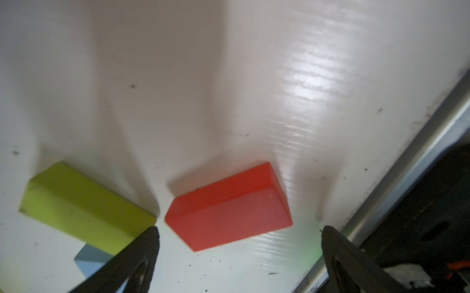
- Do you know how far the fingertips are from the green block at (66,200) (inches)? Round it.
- 4 inches
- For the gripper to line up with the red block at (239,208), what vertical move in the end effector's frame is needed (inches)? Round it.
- up: 1 inch
